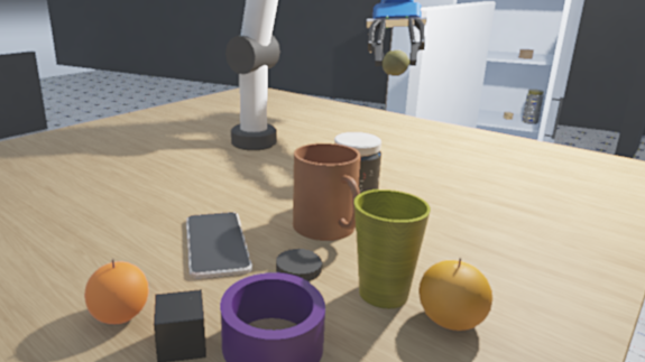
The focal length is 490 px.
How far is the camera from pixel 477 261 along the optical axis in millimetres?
638

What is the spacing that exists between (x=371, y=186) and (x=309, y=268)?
7.59 inches

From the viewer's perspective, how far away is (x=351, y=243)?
66.1cm

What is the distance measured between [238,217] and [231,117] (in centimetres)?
56.4

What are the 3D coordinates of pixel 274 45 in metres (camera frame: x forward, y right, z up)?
(0.947, -0.095, 0.267)

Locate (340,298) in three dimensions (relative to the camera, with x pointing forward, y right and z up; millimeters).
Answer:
(550, 18, -129)

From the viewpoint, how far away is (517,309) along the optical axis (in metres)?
0.554

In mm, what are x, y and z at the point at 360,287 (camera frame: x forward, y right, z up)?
(550, 40, -116)

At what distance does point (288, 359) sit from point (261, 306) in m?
0.087

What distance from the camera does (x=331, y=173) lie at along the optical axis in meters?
0.626

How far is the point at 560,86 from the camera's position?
6.582 ft

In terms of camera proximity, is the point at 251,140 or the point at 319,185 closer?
the point at 319,185

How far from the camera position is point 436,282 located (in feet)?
1.624

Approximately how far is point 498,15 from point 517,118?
493mm

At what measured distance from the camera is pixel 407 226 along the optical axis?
49.0 cm

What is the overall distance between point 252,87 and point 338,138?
0.979 feet

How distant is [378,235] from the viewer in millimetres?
498

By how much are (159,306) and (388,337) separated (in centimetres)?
22.3

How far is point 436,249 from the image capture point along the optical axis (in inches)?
26.00
